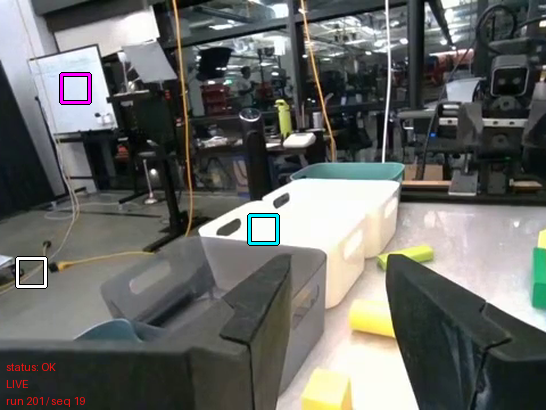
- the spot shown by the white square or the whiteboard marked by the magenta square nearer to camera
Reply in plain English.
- The spot shown by the white square, by the look of it.
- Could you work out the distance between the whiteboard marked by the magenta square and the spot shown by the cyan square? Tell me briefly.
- 4.32 meters
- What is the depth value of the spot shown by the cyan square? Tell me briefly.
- 0.57 meters, roughly.
